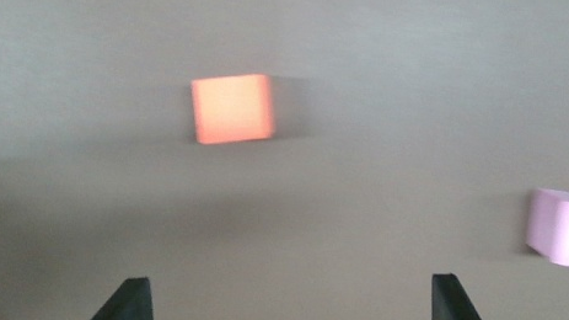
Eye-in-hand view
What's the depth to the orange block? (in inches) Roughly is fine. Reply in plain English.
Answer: In camera coordinates, the orange block has a depth of 17 inches.
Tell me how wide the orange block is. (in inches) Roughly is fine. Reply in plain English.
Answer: The orange block has a width of 3 inches.
